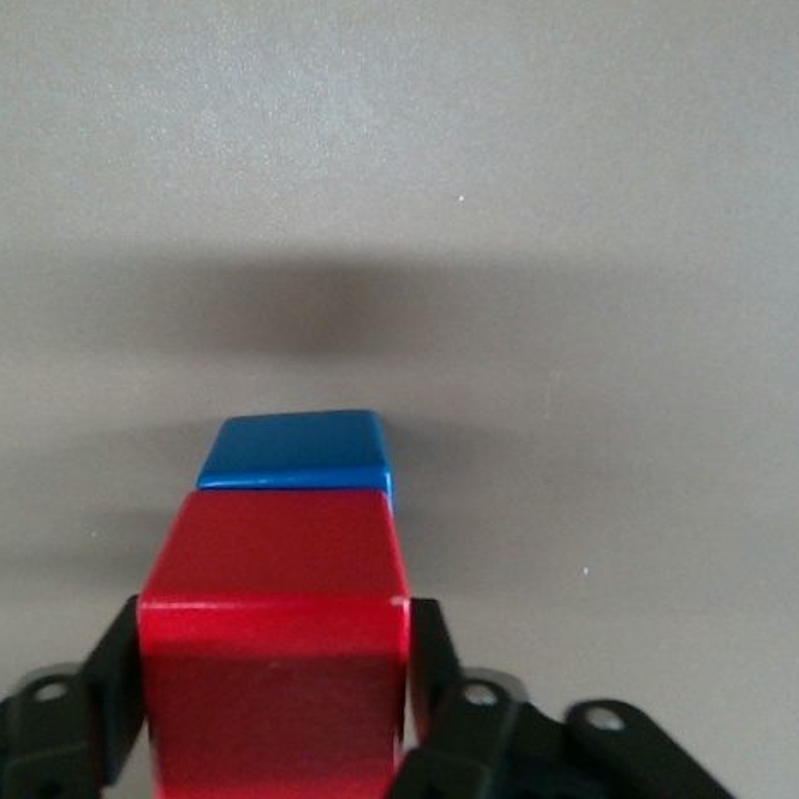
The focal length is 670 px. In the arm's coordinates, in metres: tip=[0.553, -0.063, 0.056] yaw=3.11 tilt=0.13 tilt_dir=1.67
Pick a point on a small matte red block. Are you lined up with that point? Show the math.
Small matte red block: pixel (272, 617)
Spot straight below the gripper: (289, 631)
Offset right in the image ≈ -0.001 m
Offset up in the image ≈ 0.027 m
Image right, in the arm's axes = (cos(yaw), sin(yaw)) = (cos(3.11), sin(3.11)) = (-1.000, 0.032)
Image up, in the arm's axes = (-sin(yaw), cos(yaw)) = (-0.032, -1.000)
Move = offset right × image right + offset up × image up = -0.001 × (-1.000, 0.032) + 0.027 × (-0.032, -1.000) = (0.000, -0.027) m
Target = tip + move = (0.553, -0.063) + (0.000, -0.027) = (0.553, -0.090) m
Length of the move = √(0.000² + (-0.027)²) = 0.027 m
Lined up (within 0.02 m)? 0.027 ≥ 0.02, so no
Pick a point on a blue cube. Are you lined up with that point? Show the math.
Blue cube: pixel (296, 451)
Spot straight below the gripper: (289, 631)
Offset right in the image ≈ 0.002 m
Offset up in the image ≈ 0.036 m
Image right, in the arm's axes = (cos(yaw), sin(yaw)) = (cos(3.11), sin(3.11)) = (-1.000, 0.032)
Image up, in the arm's axes = (-sin(yaw), cos(yaw)) = (-0.032, -1.000)
Move = offset right × image right + offset up × image up = 0.002 × (-1.000, 0.032) + 0.036 × (-0.032, -1.000) = (-0.003, -0.036) m
Target = tip + move = (0.553, -0.063) + (-0.003, -0.036) = (0.550, -0.099) m
Length of the move = √((-0.003)² + (-0.036)²) = 0.036 m
Lined up (within 0.02 m)? 0.036 ≥ 0.02, so no
